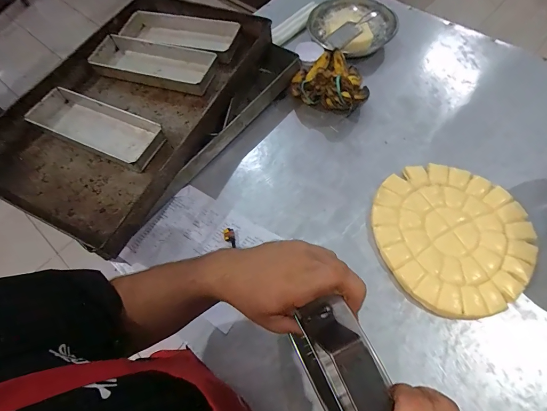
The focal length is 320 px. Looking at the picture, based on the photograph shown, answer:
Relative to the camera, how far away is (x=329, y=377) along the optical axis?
0.263m

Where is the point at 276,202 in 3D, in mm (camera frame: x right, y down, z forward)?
(6, -7, 694)

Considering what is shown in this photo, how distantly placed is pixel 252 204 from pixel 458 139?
495mm

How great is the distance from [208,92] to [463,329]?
71.3cm

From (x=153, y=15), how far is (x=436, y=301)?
0.960 m

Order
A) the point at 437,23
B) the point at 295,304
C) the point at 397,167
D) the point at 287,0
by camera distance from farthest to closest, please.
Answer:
1. the point at 287,0
2. the point at 437,23
3. the point at 397,167
4. the point at 295,304

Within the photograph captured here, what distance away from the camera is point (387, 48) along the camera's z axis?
0.857 metres

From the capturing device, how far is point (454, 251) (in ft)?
1.984

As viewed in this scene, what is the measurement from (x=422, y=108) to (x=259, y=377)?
70.1 cm

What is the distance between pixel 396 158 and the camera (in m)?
0.732

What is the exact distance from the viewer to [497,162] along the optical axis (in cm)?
70.3

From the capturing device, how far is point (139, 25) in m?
0.846

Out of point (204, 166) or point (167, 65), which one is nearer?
point (204, 166)

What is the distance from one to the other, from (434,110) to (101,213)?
2.573ft

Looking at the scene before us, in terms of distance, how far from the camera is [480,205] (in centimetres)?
64.1

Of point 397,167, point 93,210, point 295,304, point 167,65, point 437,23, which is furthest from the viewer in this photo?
point 437,23

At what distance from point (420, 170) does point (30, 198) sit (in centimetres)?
83.0

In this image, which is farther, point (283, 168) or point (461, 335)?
point (283, 168)

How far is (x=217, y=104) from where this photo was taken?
722 millimetres

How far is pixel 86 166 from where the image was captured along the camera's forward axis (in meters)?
0.697

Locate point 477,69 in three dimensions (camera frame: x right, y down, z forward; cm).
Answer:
(54.2, -36.0, 85.9)

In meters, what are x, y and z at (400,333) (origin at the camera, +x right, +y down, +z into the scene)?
(0.217, 0.219, 0.553)

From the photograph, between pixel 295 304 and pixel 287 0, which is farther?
pixel 287 0
